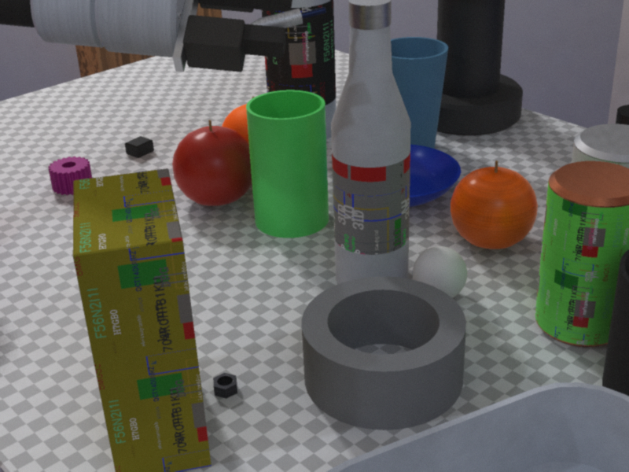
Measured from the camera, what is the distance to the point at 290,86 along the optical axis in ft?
3.166

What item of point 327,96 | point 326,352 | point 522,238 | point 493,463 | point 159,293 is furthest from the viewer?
point 327,96

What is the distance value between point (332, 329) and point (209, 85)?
60.5 centimetres

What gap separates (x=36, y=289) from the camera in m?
0.760

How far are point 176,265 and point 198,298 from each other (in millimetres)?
245

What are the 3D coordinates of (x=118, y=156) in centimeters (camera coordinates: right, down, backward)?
(-21.2, -8.6, -98.7)

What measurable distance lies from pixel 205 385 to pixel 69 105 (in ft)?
1.959

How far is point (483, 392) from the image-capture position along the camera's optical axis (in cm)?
62.4

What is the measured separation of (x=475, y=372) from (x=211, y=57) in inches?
11.16

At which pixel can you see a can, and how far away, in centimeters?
(583,251), 62.1 centimeters

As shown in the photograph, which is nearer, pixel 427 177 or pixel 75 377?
pixel 75 377

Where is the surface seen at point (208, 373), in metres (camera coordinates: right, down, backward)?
(-0.076, 0.098, -0.653)

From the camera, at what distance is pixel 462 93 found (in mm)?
1000

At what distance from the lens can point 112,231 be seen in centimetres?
50.0

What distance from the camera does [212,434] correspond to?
597mm

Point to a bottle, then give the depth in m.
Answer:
(370, 154), 0.668 m

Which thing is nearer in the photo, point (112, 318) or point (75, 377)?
point (112, 318)

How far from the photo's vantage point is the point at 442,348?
0.589 m

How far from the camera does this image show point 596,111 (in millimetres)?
3042
